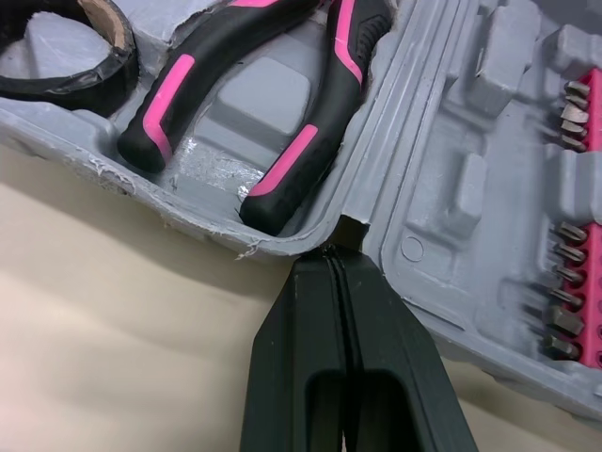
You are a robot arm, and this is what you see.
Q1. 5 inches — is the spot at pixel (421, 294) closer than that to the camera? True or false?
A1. true

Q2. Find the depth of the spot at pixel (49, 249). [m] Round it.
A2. 0.10 metres

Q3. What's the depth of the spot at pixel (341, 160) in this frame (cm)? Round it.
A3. 10 centimetres

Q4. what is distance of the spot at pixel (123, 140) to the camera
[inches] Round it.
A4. 4 inches

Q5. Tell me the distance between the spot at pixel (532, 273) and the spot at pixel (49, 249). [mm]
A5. 141 millimetres

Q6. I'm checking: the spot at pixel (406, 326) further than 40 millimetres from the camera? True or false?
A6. true

